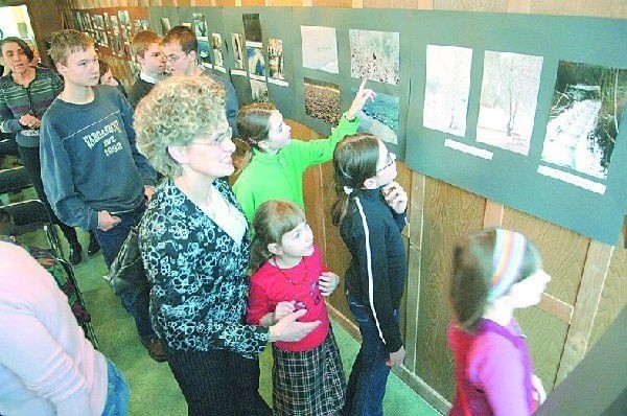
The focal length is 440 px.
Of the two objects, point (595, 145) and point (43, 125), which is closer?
point (595, 145)

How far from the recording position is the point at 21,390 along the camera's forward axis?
1.09 meters

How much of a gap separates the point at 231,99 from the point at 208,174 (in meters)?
1.60

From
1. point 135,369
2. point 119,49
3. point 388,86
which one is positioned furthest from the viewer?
point 119,49

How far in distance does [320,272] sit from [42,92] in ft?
9.24

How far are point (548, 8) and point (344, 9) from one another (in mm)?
880

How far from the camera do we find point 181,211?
4.21ft

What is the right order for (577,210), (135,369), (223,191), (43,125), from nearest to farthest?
(577,210)
(223,191)
(43,125)
(135,369)

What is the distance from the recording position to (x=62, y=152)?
217cm

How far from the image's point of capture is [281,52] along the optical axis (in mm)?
2395

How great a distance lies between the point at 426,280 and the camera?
2.02 m

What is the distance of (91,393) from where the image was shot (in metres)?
1.24

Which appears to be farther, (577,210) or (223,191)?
(223,191)

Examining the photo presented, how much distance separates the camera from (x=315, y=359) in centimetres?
188

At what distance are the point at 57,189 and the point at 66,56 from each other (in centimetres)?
66

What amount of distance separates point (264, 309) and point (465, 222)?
2.77 ft

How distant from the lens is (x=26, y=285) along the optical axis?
1.01 m

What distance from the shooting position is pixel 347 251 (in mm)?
2506

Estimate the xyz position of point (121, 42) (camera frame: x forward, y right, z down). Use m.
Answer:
(4.87, -2.13, -1.84)

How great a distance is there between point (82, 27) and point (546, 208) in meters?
6.73

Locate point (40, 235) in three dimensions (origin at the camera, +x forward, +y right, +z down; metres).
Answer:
(4.30, -2.67, 0.27)

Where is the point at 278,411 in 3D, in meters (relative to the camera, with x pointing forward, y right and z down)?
(2.00, -0.16, 0.93)

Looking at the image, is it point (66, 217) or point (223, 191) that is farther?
point (66, 217)
